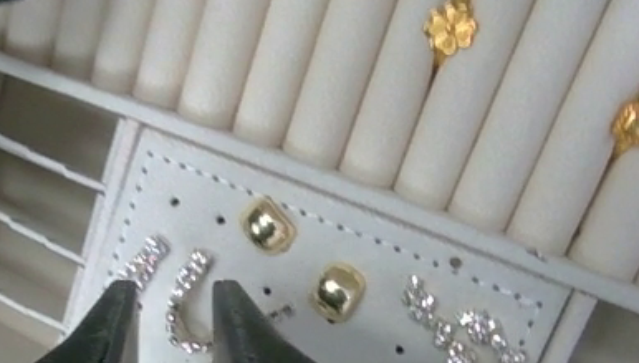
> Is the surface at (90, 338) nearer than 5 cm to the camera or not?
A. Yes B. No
B
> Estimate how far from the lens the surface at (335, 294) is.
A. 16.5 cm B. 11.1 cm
A
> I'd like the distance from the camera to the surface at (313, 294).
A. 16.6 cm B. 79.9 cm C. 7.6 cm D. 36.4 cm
A
